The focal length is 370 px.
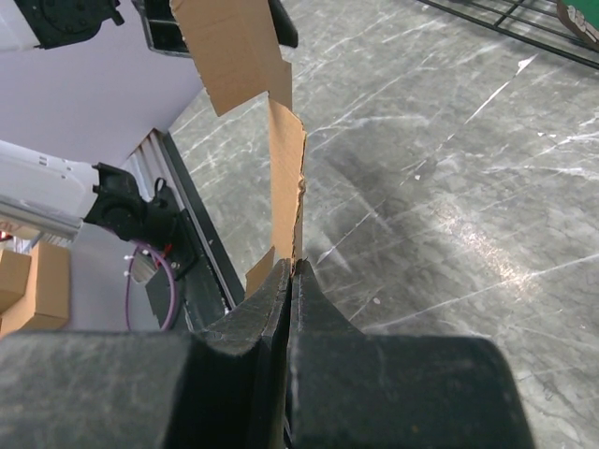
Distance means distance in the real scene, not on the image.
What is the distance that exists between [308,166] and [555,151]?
0.283 m

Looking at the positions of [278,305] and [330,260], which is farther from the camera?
[330,260]

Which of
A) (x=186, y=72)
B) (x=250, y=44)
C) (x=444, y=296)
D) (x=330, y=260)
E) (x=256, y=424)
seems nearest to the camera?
(x=256, y=424)

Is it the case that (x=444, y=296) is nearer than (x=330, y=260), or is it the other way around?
(x=444, y=296)

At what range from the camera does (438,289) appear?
351 mm

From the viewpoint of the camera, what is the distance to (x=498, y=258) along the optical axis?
13.04 inches

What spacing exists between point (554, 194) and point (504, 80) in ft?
0.468

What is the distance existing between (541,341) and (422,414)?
0.327 meters

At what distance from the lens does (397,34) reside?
1.651ft

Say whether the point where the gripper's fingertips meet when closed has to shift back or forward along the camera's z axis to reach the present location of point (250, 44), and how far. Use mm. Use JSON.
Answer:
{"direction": "forward", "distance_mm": 33}

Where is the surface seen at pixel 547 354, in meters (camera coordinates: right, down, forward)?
(0.190, 0.104, 0.286)

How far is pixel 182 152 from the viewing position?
27.71 inches

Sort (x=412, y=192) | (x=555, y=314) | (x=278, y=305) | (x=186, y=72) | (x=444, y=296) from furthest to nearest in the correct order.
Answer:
1. (x=186, y=72)
2. (x=412, y=192)
3. (x=444, y=296)
4. (x=555, y=314)
5. (x=278, y=305)

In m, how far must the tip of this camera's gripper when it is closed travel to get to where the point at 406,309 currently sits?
0.245

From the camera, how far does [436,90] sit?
17.06 inches

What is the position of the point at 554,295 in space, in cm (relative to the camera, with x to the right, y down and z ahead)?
(20.3, 6.0, 29.8)

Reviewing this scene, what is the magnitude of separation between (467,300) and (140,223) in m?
0.453

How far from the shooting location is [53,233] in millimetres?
827

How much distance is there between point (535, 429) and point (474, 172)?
9.02 inches

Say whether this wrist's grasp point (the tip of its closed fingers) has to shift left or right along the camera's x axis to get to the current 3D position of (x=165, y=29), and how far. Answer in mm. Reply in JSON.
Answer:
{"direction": "left", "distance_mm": 109}

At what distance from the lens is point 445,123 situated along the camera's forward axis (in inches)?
16.23

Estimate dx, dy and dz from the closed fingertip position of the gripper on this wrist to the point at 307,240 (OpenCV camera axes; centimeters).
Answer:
(0.6, 0.5, 31.0)

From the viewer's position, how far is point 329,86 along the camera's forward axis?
0.539 metres

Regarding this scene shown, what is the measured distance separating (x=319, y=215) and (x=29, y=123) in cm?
60.6

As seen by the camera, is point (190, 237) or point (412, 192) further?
point (190, 237)

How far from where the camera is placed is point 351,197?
17.56 inches

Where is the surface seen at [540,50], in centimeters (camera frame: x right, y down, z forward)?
(24.5, -18.0, 38.0)
